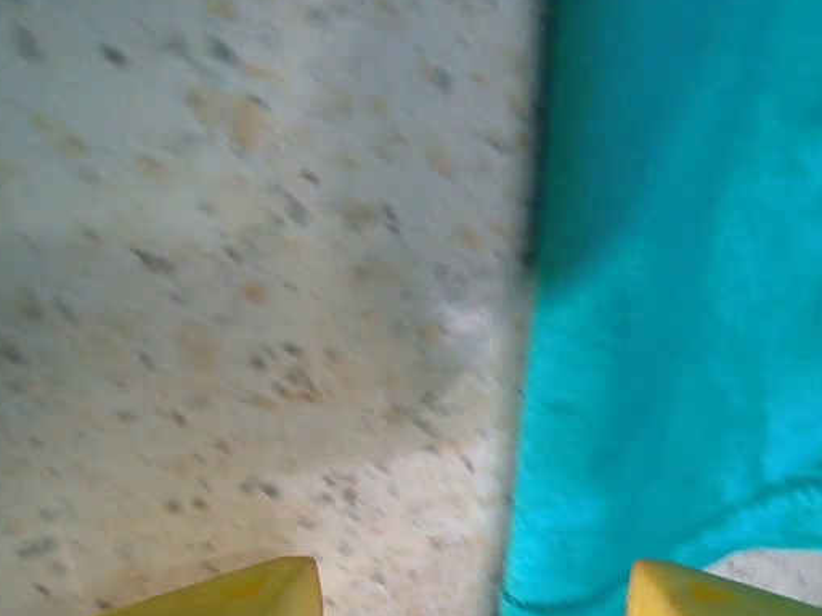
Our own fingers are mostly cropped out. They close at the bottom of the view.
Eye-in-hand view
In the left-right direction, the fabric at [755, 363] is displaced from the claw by 5.7 cm to the right.
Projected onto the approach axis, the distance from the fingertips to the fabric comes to 4.5 cm.
